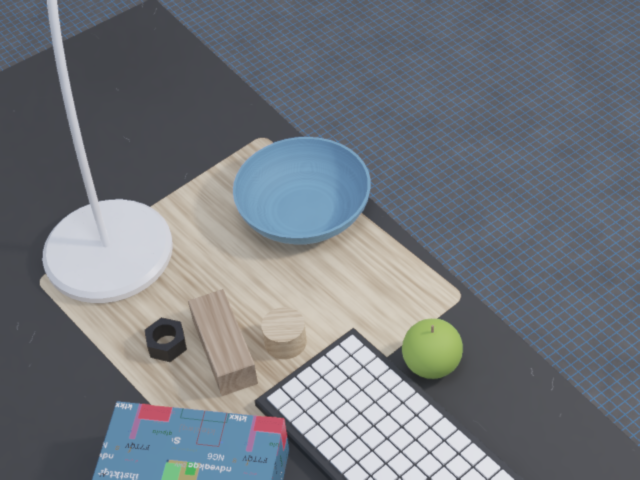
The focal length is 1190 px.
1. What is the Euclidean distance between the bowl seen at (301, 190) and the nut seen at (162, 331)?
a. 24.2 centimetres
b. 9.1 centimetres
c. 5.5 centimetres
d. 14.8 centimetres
a
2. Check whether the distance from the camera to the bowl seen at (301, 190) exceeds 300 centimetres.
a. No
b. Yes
a
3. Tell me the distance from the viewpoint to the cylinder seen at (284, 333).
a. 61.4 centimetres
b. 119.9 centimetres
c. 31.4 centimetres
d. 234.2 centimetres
b
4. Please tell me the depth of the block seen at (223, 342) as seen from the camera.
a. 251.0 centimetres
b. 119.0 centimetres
b
